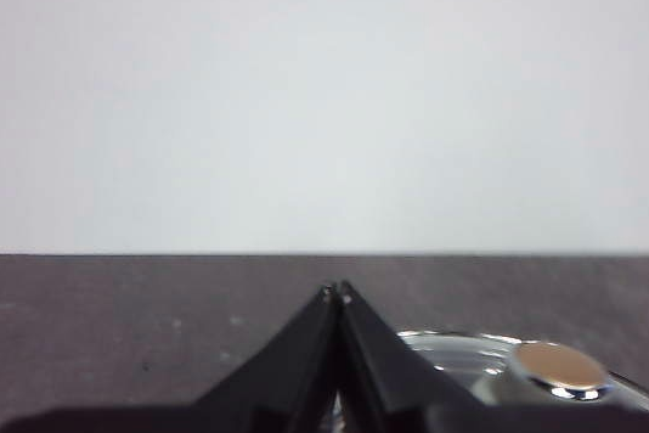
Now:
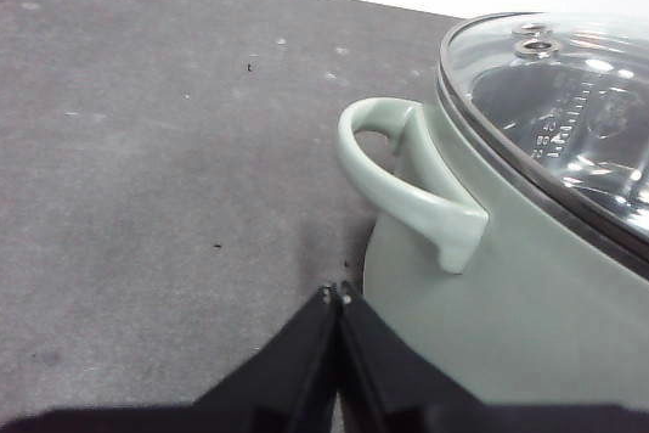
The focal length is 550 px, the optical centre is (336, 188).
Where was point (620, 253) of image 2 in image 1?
out of view
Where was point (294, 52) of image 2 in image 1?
[185, 333]
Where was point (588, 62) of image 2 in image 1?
hidden
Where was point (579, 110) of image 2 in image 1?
hidden
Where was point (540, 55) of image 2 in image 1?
hidden
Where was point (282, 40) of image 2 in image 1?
[173, 321]
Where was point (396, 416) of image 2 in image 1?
on the gripper
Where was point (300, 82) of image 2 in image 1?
[191, 369]
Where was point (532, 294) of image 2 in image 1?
out of view
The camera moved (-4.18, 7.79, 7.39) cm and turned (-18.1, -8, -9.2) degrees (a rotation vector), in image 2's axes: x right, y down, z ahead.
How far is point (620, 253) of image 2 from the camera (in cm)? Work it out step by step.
Match in image 1: out of view, so can't triangulate
Depth ≈ 13.9 cm
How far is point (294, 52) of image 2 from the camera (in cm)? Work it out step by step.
Match in image 1: (185, 333)
Lens distortion: small
Corrected for the turn = (185, 333) rotated by (18.1, 8, 9.2) degrees = (262, 136)
Disparity in y = 136 - 52 = 84 px
Pixels from centre = 136 - 188 = -52 px
Depth = (focal length · move down - pixels from centre · move ahead) / disparity = (550 · 7.79 - (-52) · 7.39) / 84 = (4284.5 - (-384.28)) / 84 = 4668.78 / 84 = 55.6 cm
